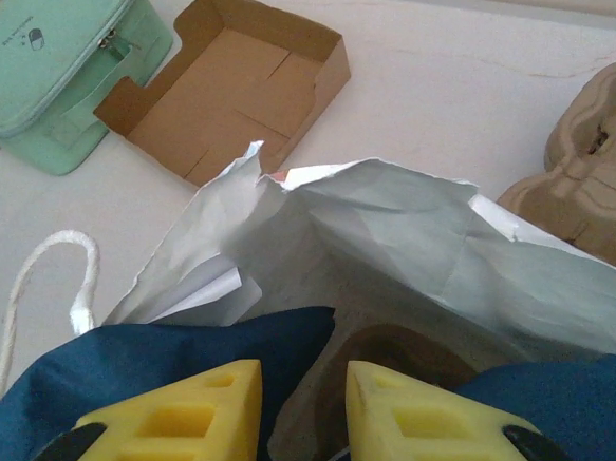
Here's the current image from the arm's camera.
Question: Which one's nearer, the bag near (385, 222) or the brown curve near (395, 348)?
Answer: The bag, by the look of it.

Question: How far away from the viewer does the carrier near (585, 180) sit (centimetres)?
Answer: Roughly 27.8 centimetres.

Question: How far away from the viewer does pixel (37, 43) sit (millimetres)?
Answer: The camera is 491 millimetres from pixel (37, 43).

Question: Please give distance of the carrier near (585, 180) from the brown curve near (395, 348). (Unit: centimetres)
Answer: Roughly 16.9 centimetres in a straight line.

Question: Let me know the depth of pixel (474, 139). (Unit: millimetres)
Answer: It's roughly 394 millimetres from the lens.

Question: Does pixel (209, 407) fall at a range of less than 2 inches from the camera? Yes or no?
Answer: No

